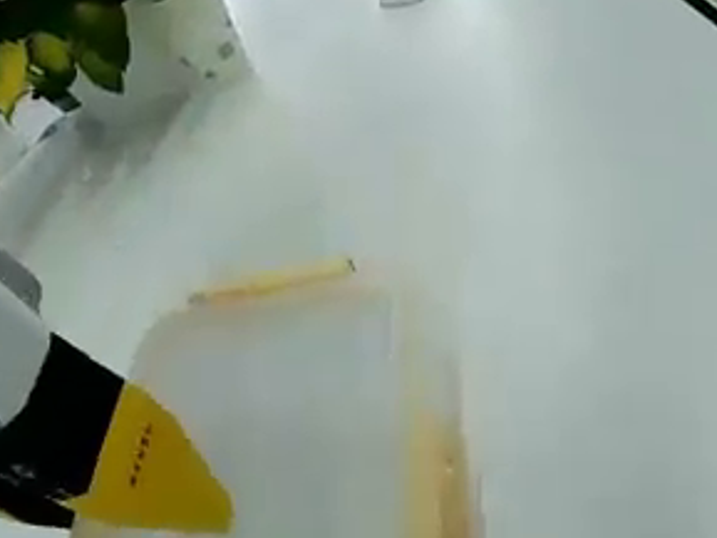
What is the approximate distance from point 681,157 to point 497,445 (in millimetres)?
193

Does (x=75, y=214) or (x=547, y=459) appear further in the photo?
(x=75, y=214)

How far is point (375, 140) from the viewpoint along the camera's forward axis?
341mm

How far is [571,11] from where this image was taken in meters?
0.387

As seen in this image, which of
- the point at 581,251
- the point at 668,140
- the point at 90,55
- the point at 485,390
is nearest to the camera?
the point at 485,390

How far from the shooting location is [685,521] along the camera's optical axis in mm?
143

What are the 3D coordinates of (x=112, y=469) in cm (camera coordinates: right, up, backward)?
(-4.6, -3.6, -8.5)

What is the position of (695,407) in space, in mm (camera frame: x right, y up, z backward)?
(132, -49, -168)

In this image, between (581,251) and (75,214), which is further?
(75,214)

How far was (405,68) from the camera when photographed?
0.396 metres

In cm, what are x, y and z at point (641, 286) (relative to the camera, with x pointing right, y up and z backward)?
(12.6, -0.4, -21.0)

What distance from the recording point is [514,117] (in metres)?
0.312

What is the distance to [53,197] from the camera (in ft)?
1.620

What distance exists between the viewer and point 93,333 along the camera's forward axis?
0.317m

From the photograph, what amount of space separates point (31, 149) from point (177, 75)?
35.9 centimetres

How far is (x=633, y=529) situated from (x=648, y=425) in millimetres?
41

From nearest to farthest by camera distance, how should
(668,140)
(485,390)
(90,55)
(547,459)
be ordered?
(547,459) < (485,390) < (668,140) < (90,55)

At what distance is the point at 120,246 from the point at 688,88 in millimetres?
419

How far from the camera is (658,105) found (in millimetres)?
281

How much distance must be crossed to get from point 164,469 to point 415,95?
325 mm

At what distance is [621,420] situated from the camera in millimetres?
177

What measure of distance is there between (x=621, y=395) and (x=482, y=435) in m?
0.058

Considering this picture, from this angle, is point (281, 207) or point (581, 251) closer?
point (581, 251)
